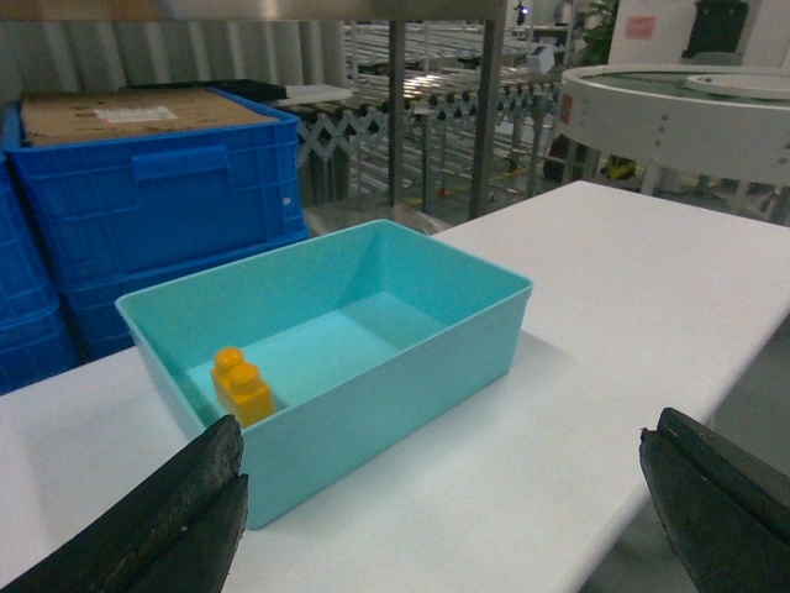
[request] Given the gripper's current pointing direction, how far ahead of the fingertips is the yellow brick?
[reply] 252mm
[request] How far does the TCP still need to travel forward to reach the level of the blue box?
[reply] 236mm
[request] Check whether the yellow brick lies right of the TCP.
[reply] Nope
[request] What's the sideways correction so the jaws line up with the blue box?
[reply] 5mm to the left
